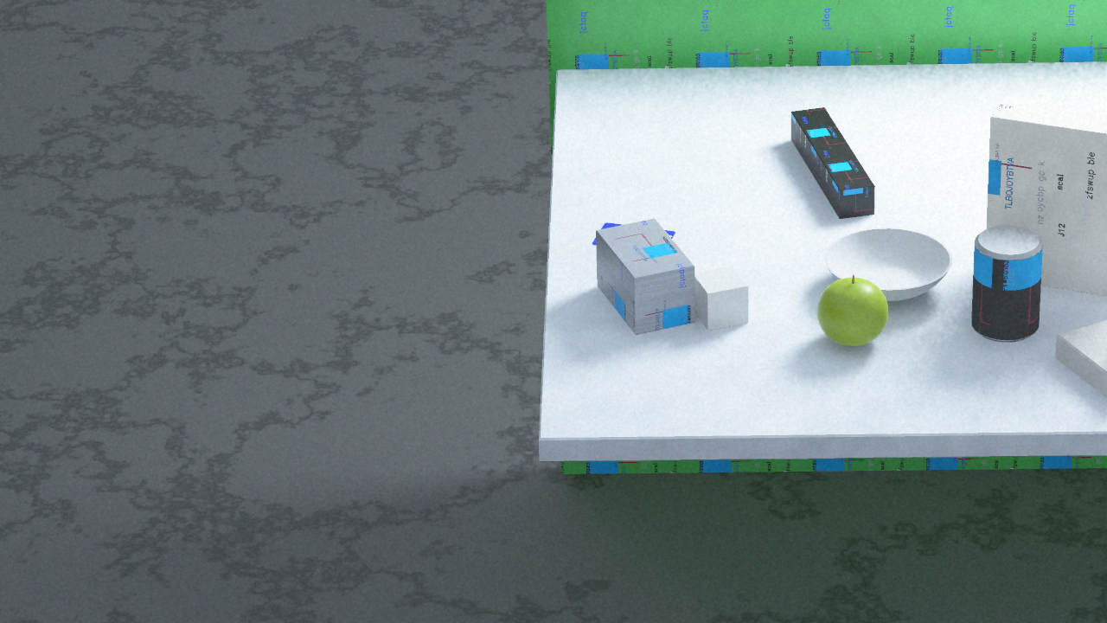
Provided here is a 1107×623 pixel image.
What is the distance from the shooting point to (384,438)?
492.7 centimetres

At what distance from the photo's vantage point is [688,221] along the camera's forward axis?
164.55 inches

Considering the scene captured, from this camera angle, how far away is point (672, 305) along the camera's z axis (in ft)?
12.978

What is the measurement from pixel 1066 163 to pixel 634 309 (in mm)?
502

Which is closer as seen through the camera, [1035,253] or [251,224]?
[1035,253]

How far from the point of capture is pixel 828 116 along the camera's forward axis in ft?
14.156

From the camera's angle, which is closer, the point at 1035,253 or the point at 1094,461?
the point at 1035,253

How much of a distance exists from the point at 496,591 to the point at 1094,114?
43.32 inches

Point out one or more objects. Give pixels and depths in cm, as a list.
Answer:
- can (1007, 283): 388.1 cm

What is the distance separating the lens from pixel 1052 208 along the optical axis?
397.4 centimetres

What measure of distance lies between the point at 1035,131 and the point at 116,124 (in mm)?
2211

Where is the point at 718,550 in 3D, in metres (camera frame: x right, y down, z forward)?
(0.215, 0.311, 4.668)

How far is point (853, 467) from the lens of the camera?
4821 mm

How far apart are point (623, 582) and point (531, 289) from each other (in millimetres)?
771

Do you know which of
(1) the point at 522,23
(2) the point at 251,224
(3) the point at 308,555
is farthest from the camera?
(1) the point at 522,23

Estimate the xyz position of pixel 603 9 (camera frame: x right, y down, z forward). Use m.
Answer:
(0.062, -0.377, 4.486)

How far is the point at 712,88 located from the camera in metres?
4.473

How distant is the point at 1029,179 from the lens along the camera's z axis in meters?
3.966
